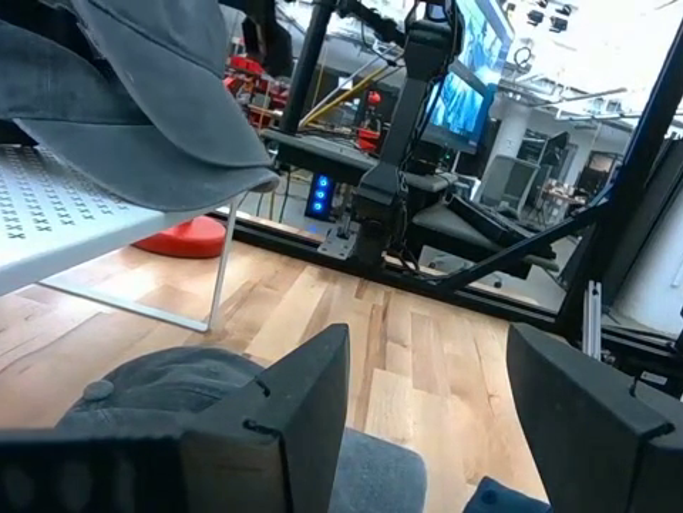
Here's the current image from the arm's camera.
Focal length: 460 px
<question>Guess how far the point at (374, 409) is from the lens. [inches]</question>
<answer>17.0 inches</answer>
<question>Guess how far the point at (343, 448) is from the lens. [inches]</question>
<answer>13.5 inches</answer>
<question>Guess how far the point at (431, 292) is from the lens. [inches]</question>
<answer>29.5 inches</answer>
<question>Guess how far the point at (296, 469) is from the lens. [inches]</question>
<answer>2.7 inches</answer>
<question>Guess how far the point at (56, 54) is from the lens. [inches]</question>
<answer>12.3 inches</answer>
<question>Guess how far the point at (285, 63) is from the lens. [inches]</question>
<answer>17.8 inches</answer>
